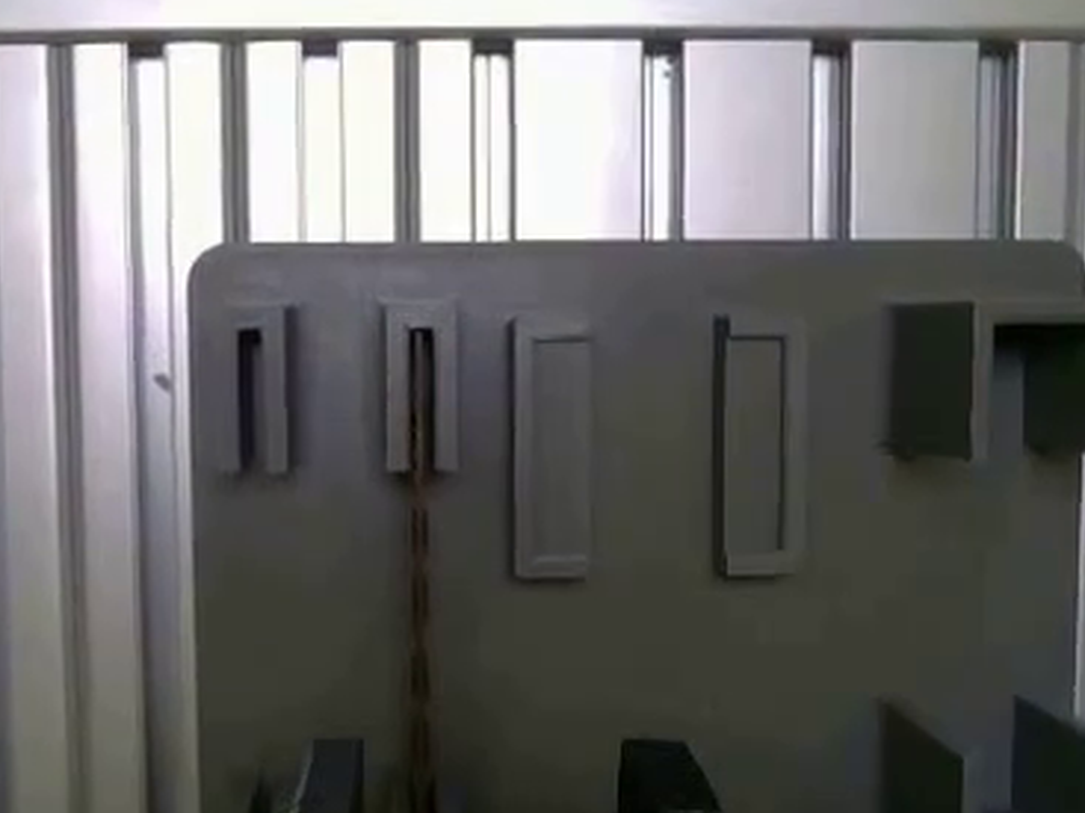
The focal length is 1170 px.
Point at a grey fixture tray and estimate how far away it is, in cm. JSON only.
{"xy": [755, 498], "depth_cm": 26.2}
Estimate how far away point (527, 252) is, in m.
0.26
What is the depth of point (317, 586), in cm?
26.8
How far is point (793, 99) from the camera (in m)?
0.27
